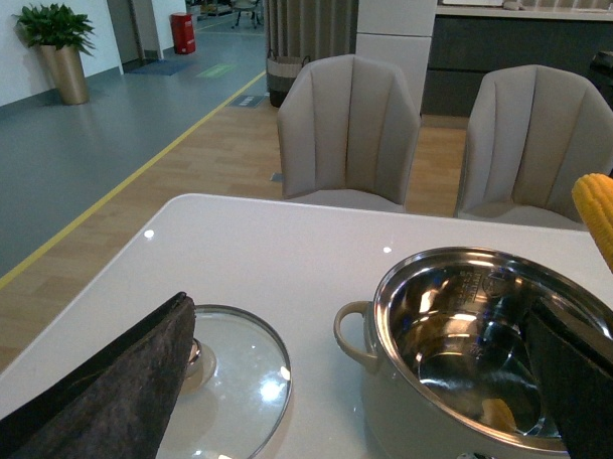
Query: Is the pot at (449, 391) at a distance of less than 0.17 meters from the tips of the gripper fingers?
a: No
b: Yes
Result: a
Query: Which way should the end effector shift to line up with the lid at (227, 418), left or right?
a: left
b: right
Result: a
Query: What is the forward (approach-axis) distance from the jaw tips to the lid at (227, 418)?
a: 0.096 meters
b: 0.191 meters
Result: b
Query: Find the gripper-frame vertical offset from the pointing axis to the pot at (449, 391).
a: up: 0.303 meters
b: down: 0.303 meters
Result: b
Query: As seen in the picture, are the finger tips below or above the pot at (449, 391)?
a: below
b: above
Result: b
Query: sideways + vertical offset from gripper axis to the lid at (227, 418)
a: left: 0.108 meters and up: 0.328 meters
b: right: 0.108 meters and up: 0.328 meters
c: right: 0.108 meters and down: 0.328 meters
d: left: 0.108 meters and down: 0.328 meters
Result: d
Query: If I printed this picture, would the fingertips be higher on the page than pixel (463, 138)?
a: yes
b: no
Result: b
